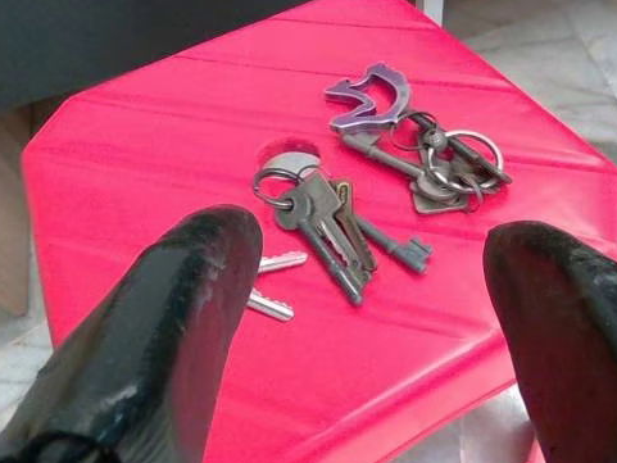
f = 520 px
**Question:** Is the surface at (417, 346) in excess of 4in from the lens? True or false?
**Answer:** true

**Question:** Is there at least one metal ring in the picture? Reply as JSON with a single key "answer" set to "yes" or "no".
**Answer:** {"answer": "yes"}

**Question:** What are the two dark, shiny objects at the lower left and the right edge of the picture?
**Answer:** They appear to be the black fingers of a gripper.

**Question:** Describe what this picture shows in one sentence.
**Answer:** Two bunches of metal keys lie on a bright pinkish-red surface, with a gripper's black fingers on either side.

